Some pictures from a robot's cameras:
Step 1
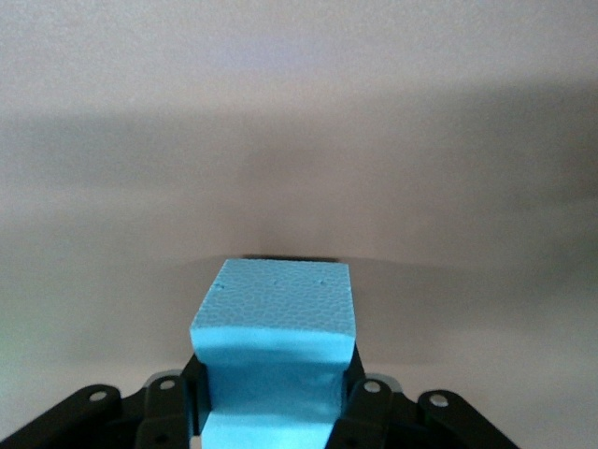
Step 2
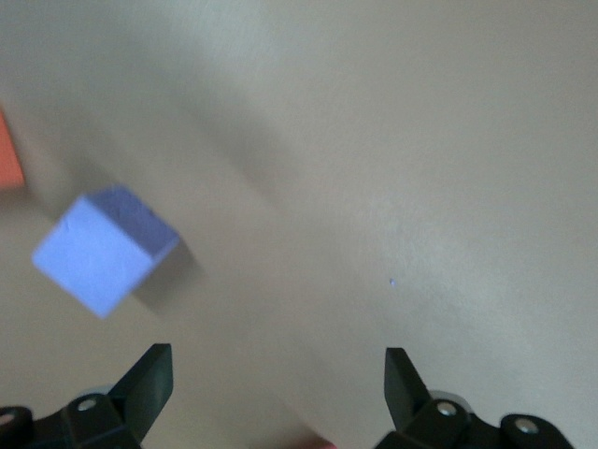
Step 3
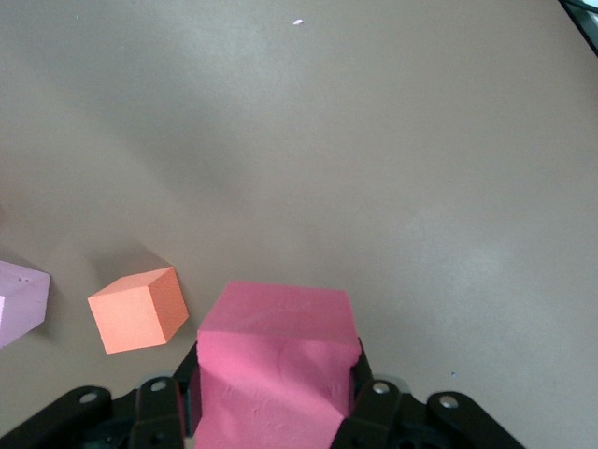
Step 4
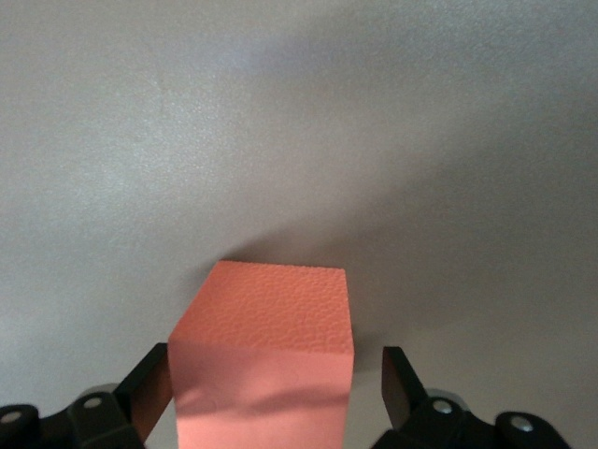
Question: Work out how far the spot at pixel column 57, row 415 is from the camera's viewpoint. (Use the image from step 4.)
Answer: I'd say 0.108 metres.

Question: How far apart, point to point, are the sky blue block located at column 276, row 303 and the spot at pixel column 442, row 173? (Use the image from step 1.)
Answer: About 0.092 metres, straight-line.

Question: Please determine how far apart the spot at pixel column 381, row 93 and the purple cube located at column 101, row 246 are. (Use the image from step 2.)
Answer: Approximately 0.226 metres.

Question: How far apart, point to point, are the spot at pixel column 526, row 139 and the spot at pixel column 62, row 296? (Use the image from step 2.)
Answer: Roughly 0.403 metres.

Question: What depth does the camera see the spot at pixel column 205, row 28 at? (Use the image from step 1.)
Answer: Depth: 0.137 metres.

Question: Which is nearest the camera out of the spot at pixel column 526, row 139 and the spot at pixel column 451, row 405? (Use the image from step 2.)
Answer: The spot at pixel column 451, row 405 is in front.

